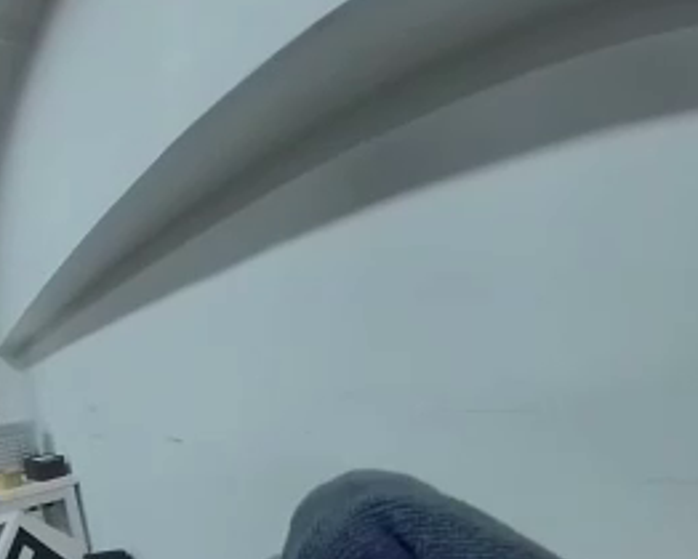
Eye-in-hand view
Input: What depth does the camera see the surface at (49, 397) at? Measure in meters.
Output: 1.616 meters
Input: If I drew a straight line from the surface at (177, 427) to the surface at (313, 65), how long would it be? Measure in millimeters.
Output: 793 millimeters
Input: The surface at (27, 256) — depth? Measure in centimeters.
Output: 127.1 centimeters
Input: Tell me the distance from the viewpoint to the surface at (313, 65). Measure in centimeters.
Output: 48.7 centimeters
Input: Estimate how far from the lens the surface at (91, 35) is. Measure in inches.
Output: 37.6 inches
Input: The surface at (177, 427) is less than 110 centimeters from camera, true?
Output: Yes
